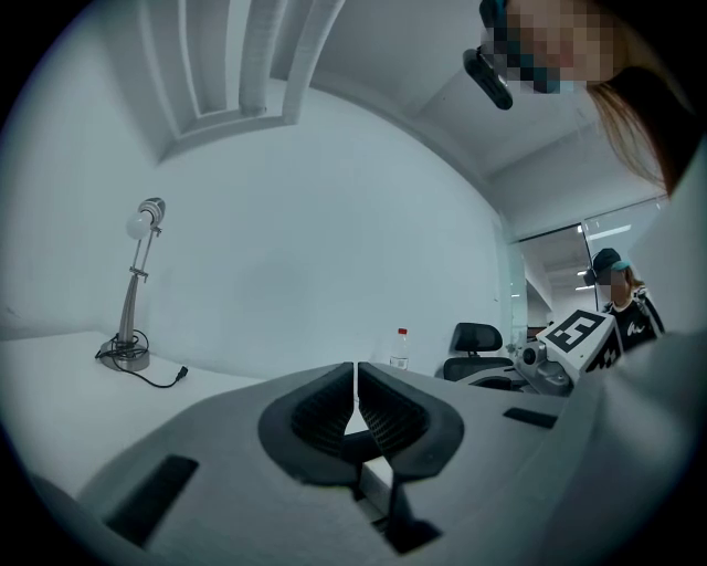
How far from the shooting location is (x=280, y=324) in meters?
0.518

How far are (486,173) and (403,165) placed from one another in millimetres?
2319

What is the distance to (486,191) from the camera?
189.5cm

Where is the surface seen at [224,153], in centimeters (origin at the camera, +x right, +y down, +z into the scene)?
(-54.2, -54.5, 48.8)

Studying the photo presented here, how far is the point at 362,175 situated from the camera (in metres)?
0.755

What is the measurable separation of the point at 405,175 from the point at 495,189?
235.4 cm

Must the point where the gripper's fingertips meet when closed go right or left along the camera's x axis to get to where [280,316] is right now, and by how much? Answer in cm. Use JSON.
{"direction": "left", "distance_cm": 25.3}

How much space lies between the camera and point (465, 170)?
1.698 m

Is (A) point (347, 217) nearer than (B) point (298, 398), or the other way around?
(B) point (298, 398)

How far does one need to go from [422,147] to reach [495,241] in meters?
1.150

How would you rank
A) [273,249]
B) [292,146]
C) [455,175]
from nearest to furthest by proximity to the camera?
[273,249]
[292,146]
[455,175]

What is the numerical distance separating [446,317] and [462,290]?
25.0 centimetres

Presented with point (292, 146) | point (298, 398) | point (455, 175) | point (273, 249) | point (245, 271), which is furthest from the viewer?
point (455, 175)

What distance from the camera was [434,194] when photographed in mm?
995

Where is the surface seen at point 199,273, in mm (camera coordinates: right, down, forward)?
(-503, -29, 428)

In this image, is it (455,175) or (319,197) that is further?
(455,175)

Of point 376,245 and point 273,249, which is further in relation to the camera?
point 376,245

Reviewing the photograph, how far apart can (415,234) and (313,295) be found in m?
0.621

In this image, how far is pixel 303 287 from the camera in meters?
0.567

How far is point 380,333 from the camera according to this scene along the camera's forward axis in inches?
26.41

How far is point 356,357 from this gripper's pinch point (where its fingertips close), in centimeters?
55.5

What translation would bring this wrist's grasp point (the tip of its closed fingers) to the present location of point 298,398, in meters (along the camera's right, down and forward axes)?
(-0.031, -0.004, -0.049)

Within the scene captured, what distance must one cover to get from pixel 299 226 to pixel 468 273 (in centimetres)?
110.6

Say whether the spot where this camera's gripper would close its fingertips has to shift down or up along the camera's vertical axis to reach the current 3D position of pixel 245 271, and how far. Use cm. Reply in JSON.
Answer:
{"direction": "up", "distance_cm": 9.0}

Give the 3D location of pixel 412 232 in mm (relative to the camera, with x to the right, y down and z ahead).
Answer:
(310, -263, 834)

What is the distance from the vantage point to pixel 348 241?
0.667 m

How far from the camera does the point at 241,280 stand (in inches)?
19.12
